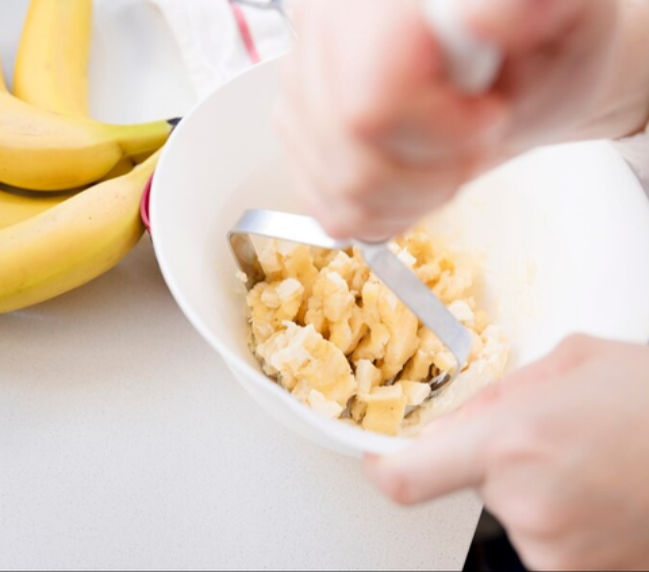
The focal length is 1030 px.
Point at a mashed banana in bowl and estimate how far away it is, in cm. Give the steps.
Pixel: (368, 336)
Edge pixels: (249, 303), (503, 371)
Apparent size = √((503 − 249)² + (371 − 303)²) = 263 px
Real size ≈ 12.0 cm
Depth = focal length × real size / apparent size = 1030 × 12.0 / 263 = 47.0 cm
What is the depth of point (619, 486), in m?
0.35
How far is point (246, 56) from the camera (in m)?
0.59
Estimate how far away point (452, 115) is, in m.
0.29
